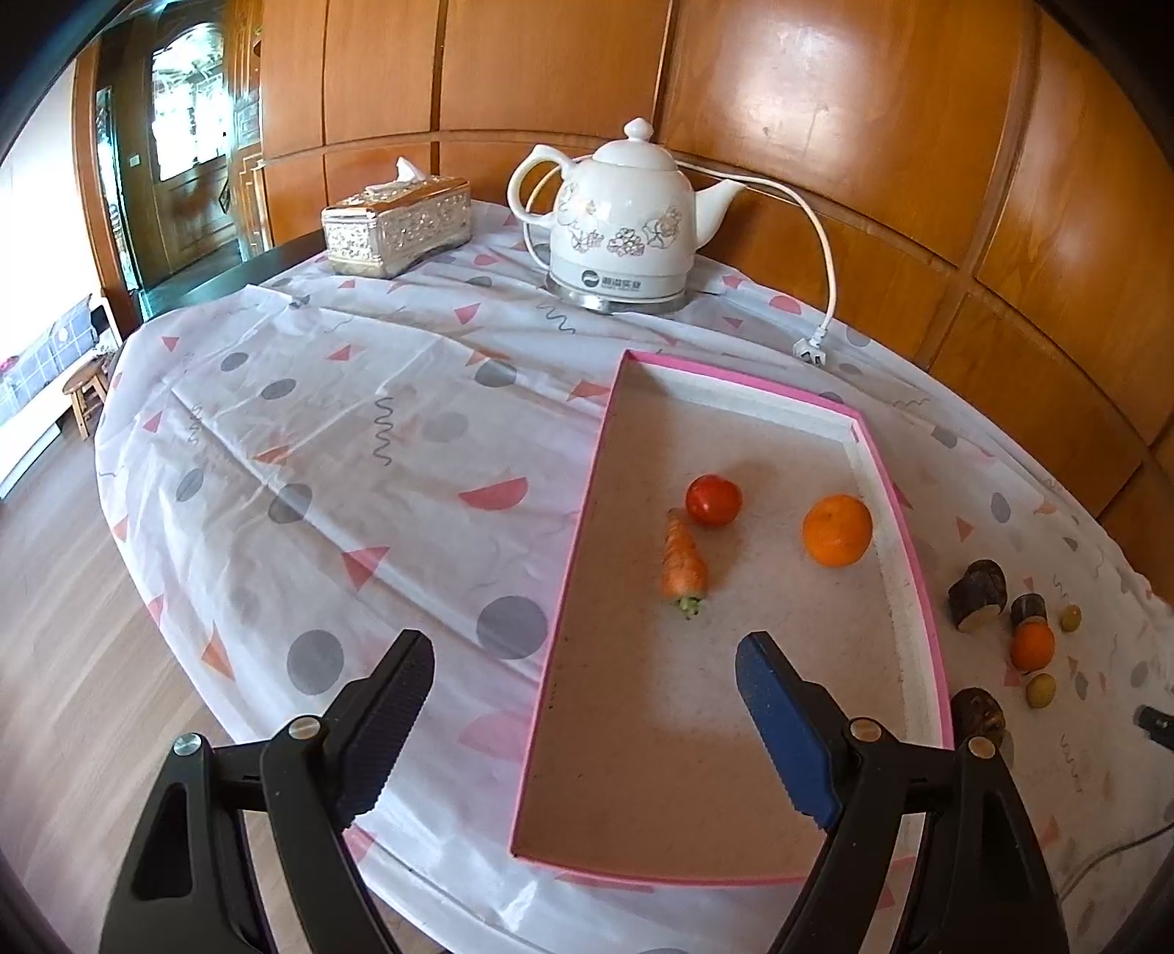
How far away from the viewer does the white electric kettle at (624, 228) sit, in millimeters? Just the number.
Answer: 339
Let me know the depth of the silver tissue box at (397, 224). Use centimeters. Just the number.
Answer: 40.2
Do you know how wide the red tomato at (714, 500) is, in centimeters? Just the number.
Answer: 3.0
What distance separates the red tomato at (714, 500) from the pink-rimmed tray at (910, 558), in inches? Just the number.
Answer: 4.8
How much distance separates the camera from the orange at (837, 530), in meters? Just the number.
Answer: 0.206
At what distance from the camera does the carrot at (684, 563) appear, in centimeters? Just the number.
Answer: 19.7
